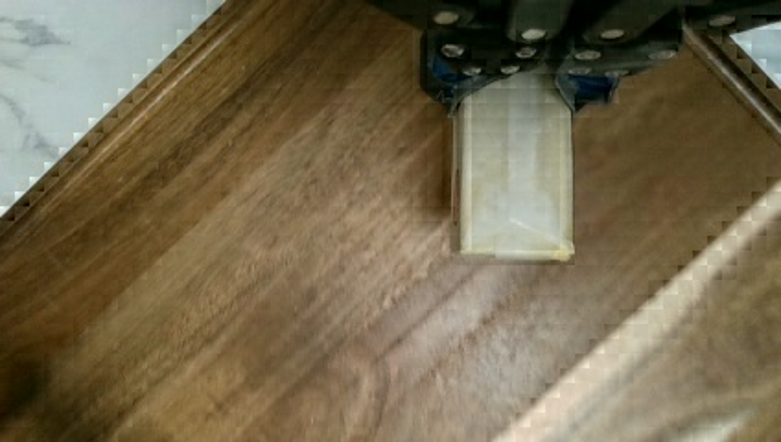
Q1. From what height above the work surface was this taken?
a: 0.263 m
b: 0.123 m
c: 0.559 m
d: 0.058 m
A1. a

